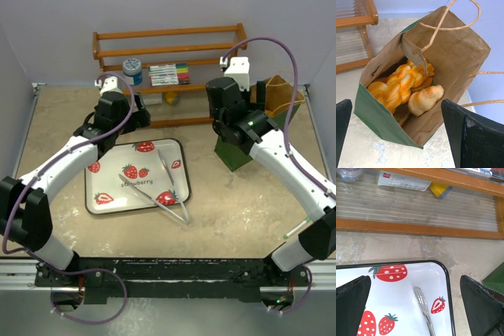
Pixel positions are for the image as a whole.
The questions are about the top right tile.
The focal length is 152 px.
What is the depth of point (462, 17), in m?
0.554
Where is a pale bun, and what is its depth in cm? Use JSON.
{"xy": [426, 99], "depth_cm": 28.4}
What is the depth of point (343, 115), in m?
0.127
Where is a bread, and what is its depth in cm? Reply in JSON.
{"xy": [402, 85], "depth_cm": 30.5}
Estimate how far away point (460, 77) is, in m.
0.277
